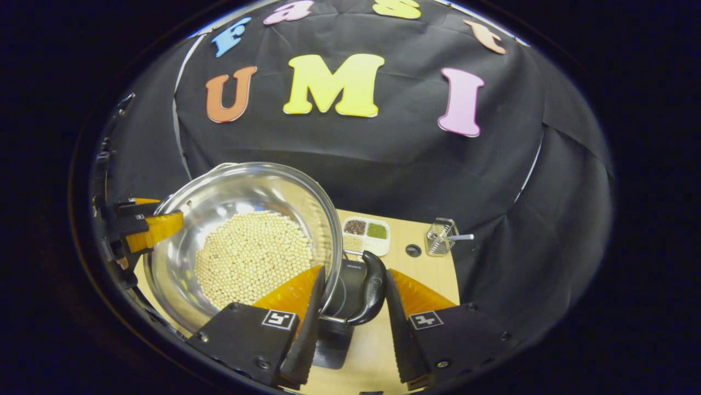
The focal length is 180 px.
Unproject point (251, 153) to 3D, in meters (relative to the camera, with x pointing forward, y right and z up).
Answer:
(0.671, -0.455, 0.242)

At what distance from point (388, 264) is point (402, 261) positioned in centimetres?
4.6

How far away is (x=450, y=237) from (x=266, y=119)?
81.1 cm

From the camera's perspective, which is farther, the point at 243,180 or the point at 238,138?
the point at 238,138

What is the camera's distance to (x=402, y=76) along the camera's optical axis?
16.84 inches

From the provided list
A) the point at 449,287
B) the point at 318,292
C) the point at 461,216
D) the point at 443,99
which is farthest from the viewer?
the point at 461,216

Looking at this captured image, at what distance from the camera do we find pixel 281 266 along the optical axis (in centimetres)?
18.6

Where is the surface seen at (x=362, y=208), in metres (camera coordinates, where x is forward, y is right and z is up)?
(0.796, 0.048, -0.038)

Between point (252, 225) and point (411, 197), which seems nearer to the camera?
point (252, 225)

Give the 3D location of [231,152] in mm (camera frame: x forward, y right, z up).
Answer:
(645, -557, 255)

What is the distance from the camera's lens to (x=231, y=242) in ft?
0.680

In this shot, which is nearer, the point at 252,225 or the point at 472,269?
the point at 252,225

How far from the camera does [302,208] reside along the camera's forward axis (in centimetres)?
21.6

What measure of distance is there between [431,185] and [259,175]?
2.043ft

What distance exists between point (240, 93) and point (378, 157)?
2.127 feet

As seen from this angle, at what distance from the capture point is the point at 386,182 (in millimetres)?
691

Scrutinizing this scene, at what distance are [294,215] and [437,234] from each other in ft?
1.488

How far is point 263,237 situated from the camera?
218mm

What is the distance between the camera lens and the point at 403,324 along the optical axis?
6.5 centimetres

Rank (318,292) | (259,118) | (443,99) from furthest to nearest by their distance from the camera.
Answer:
1. (259,118)
2. (443,99)
3. (318,292)

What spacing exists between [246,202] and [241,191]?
0.070ft

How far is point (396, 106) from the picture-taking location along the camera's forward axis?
502mm

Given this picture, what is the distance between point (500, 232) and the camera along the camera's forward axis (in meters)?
0.635
